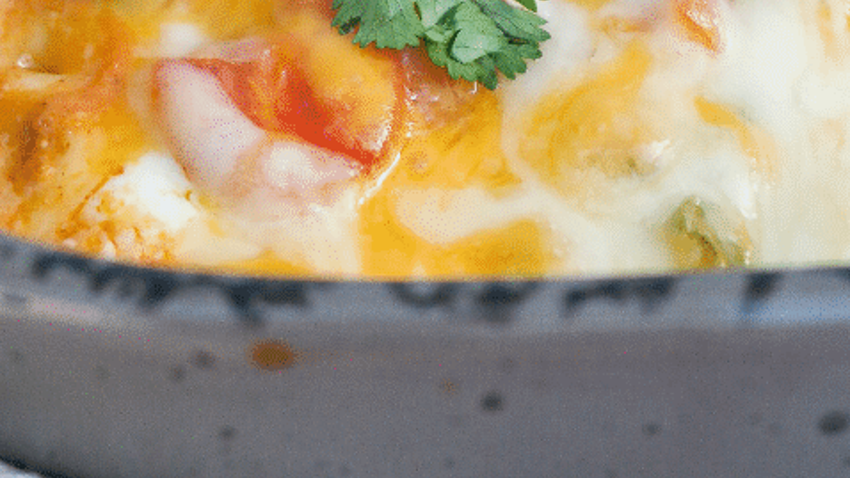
Please report the distance between the lens and the diced tomato piece at [315, 91]. Measure in inches. A rough figure will do.
16

hey which is further back, point [705, 294] or point [0, 143]
point [0, 143]

Roughly how far is point [699, 61] from the diced tomato piece at [315, 91] in the actual scene in inches? A rough figure will do.
2

So how far away from us is point [699, 61] in this picture in inches? A rough figure will do.
16

Tell me if point [312, 253] is nearer to the camera than 30 inches. Yes or no?
yes

How far off is point [312, 253] from point [705, 294] in inches? A rough figure will do.
3

